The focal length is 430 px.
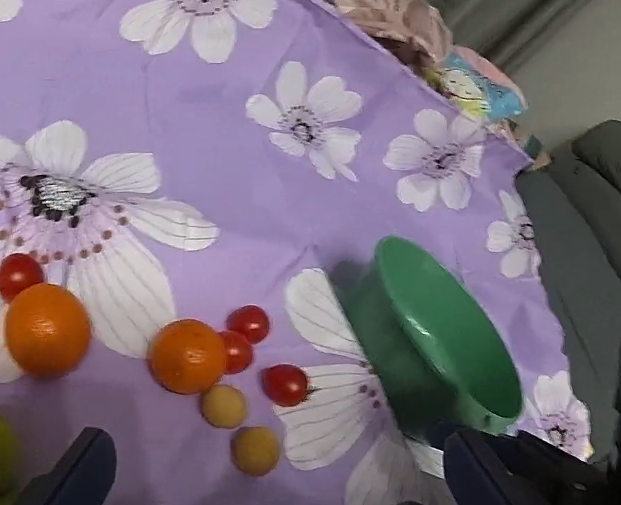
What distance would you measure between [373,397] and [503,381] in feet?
0.620

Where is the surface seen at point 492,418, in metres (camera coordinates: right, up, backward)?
(0.139, -0.119, -0.280)

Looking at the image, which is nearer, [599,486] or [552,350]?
[599,486]

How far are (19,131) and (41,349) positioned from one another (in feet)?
0.714

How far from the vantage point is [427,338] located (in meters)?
0.461

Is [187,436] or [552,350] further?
[552,350]

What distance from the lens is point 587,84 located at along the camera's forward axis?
1226 millimetres

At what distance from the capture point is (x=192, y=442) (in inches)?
8.17

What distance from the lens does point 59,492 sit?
0.068 meters

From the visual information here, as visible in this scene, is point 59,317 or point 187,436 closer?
point 59,317

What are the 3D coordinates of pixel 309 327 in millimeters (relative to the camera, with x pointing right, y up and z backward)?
(0, -57, -319)

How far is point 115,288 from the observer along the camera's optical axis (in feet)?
0.806

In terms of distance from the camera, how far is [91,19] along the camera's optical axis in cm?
44.4

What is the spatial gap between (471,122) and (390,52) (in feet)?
0.690

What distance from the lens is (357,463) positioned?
0.259m

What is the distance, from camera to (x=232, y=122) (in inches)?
21.54

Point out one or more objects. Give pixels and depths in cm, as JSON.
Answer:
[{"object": "purple flowered cloth", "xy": [160, 91], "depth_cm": 48.2}]

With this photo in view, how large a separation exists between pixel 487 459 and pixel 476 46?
63.90 inches
